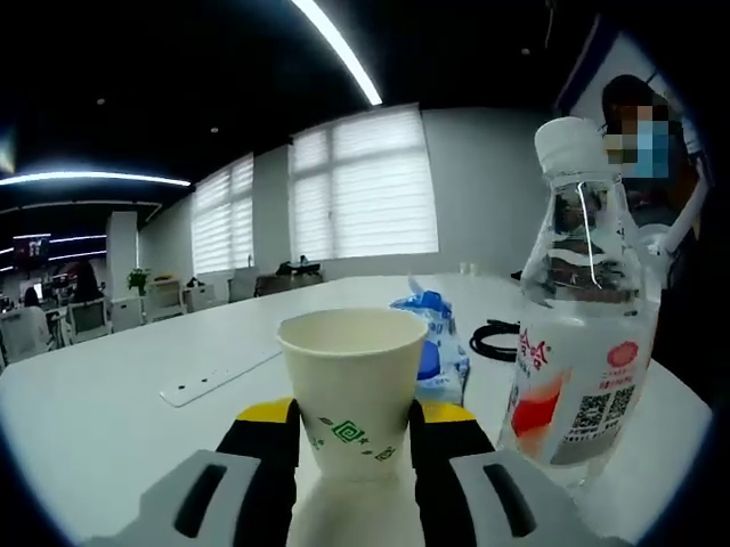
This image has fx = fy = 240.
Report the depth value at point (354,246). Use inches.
About 99.5 in
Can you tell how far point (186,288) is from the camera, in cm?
About 236.2 cm
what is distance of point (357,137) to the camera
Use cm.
About 236.8 cm
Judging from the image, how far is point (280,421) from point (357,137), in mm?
About 2898 mm
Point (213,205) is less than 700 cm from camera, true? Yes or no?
Yes
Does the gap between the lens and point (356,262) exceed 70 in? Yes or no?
Yes
